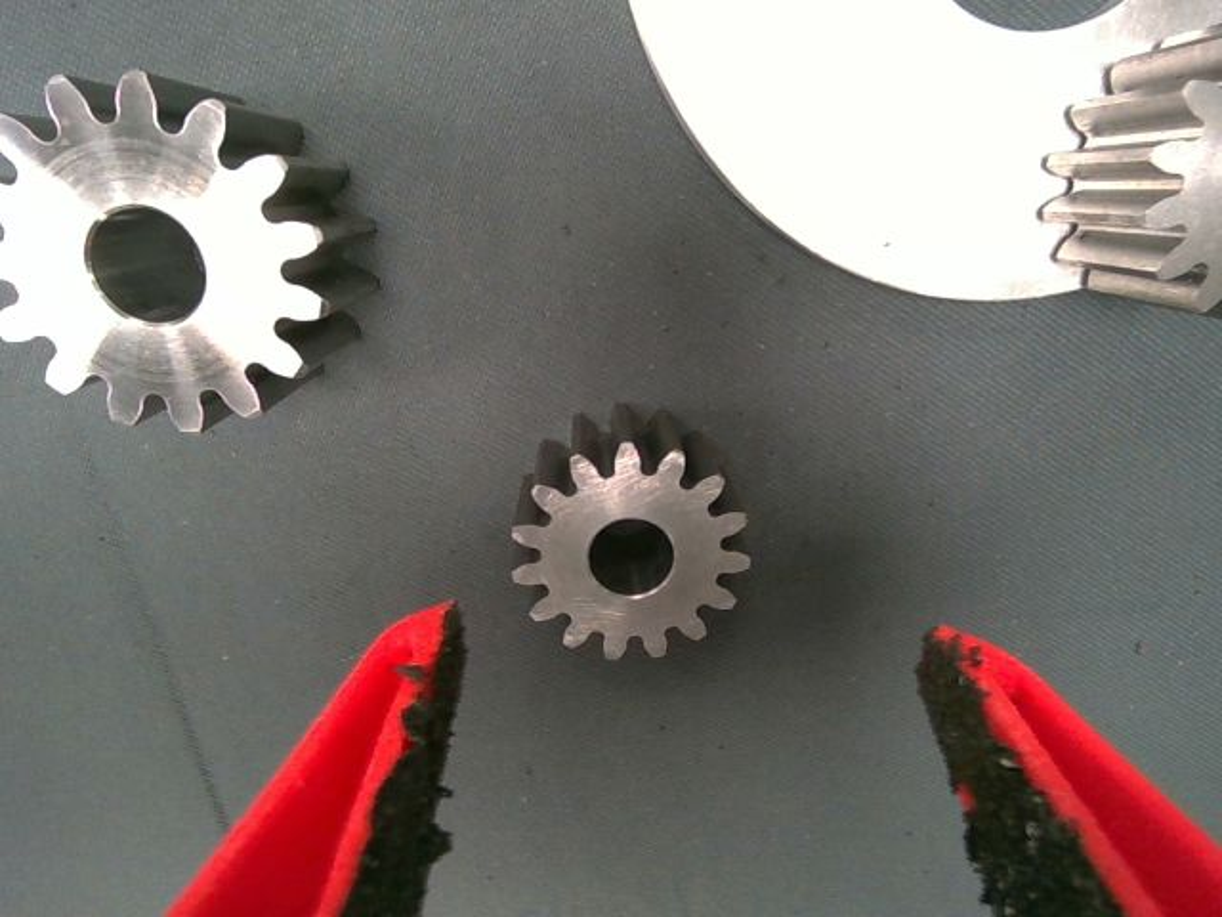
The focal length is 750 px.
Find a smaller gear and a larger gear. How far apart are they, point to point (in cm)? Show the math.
Smaller gear: pixel (631, 554), depth ≈ 14.2 cm
Larger gear: pixel (153, 258), depth ≈ 11.4 cm
Offset in the image plane ≈ 8.8 cm
Depth offset = 14.2 - 11.4 = 2.8 cm
Distance = √(offset in the image plane² + depth offset²) = √(8.8² + 2.8²) = 9.2 cm
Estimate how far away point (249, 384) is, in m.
0.11
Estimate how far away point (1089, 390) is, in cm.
15.3
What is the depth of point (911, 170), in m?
0.13
